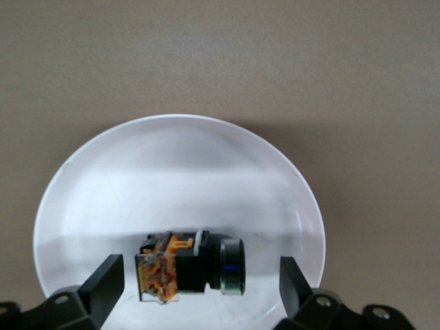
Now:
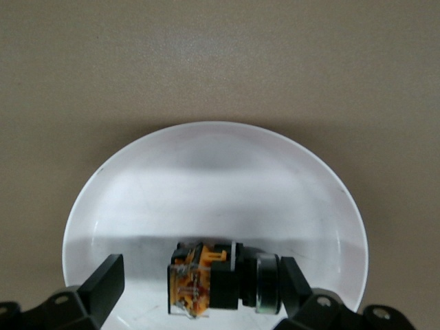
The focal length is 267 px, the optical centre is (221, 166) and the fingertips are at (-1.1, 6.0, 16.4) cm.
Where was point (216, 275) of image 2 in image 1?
[182, 261]
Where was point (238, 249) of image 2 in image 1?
[203, 236]
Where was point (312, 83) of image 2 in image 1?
[265, 75]
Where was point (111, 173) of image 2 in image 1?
[77, 169]
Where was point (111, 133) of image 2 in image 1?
[77, 131]
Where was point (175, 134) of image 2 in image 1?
[137, 128]
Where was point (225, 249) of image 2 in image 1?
[191, 237]
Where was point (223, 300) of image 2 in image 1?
[190, 284]
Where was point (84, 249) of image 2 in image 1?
[56, 247]
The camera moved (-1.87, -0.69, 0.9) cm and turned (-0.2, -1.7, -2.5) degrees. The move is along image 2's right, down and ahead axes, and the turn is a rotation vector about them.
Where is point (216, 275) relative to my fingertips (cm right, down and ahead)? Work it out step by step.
Match in image 1: (182, 261)
Lens distortion: small
Without the rotation = (182, 261) rotated by (0.2, 1.7, 2.5) degrees = (186, 258)
Disparity in x = 186 − 216 = -30 px
Pixels from centre = 186 − 221 = -35 px
Depth = (focal length × move right − pixels from centre × move ahead) ÷ disparity = (267 × (-1.87) − (-35) × 0.9) ÷ (-30) = (-499.29 − (-31.5)) ÷ (-30) = -467.79 ÷ (-30) = 15.6 cm
Right of the camera = (x − centre x) × depth ÷ focal length = (216 − 221) × 15.6 ÷ 267 = -0.3 cm
Down from the camera = (y − centre y) × depth ÷ focal length = (275 − 166) × 15.6 ÷ 267 = 6.4 cm
Offset = (right, down, depth) − fingertips = (-0.3, 6.4, 15.6) − (-1.1, 6.0, 16.4) = (0.8, 0.4, -0.8) cm
If I closed now, would that point be between the fingertips? yes
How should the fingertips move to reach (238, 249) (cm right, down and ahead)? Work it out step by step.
Match in image 1: (203, 236)
Lens distortion: small
Without the rotation = (203, 236) rotated by (0.2, 1.7, 2.5) degrees = (208, 234)
Disparity in x = 208 − 238 = -30 px
Pixels from centre = 208 − 221 = -13 px
Depth = (focal length × move right − pixels from centre × move ahead) ÷ disparity = (267 × (-1.87) − (-13) × 0.9) ÷ (-30) = (-499.29 − (-11.7)) ÷ (-30) = -487.59 ÷ (-30) = 16.3 cm
Right of the camera = (x − centre x) × depth ÷ focal length = (238 − 221) × 16.3 ÷ 267 = 1.0 cm
Down from the camera = (y − centre y) × depth ÷ focal length = (249 − 166) × 16.3 ÷ 267 = 5.1 cm
Offset = (right, down, depth) − fingertips = (1.0, 5.1, 16.3) − (-1.1, 6.0, 16.4) = (2.1, -0.9, -0.1) cm
If I closed now, would that point be between the fingertips? maybe
